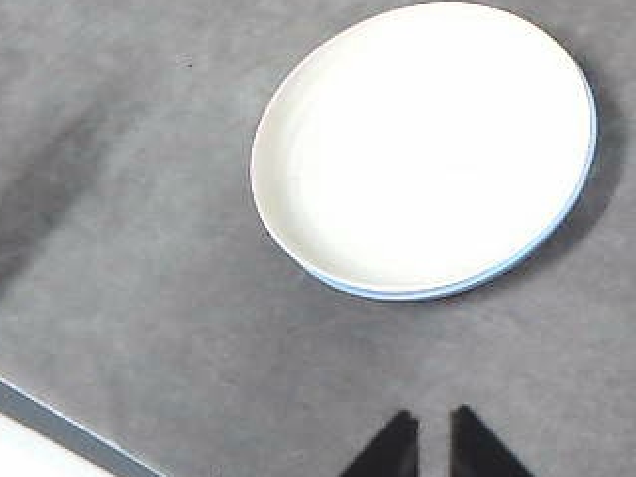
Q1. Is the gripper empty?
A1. Yes, it's empty.

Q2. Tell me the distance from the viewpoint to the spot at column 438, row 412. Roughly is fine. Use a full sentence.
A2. In camera coordinates, the spot at column 438, row 412 has a depth of 45 cm.

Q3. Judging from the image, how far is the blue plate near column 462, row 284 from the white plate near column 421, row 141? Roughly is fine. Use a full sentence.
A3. A string stretched from the blue plate near column 462, row 284 to the white plate near column 421, row 141 would measure 12 cm.

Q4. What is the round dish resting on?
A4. The dish is resting on a grey surface.

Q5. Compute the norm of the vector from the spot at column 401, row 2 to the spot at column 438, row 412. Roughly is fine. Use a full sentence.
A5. The segment joining the spot at column 401, row 2 and the spot at column 438, row 412 has a length of 30 cm.

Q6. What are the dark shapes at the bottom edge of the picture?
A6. They are the two fingers of the gripper.

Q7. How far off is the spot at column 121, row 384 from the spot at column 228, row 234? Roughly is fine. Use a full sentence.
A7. The distance from the spot at column 228, row 234 to the spot at column 121, row 384 is 11 cm.

